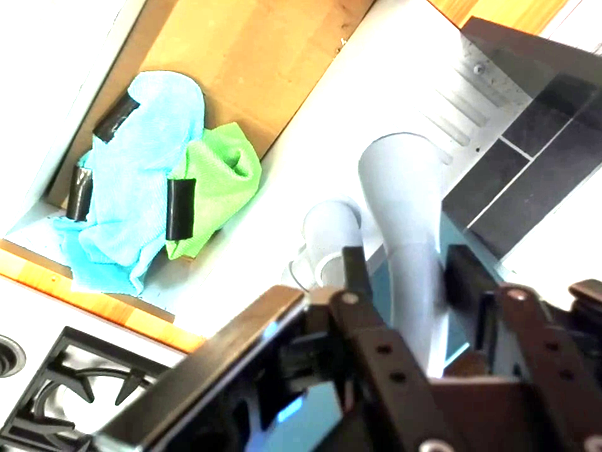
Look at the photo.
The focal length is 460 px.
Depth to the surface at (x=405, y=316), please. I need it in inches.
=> 6.2
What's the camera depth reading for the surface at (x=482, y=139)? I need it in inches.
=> 13.5
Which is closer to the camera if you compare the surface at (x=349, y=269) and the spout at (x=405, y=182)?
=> surface at (x=349, y=269)
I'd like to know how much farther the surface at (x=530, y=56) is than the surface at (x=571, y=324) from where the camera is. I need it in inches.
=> 4.3
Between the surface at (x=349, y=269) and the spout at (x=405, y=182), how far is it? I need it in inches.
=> 2.2
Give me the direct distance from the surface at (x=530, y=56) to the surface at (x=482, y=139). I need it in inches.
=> 4.8
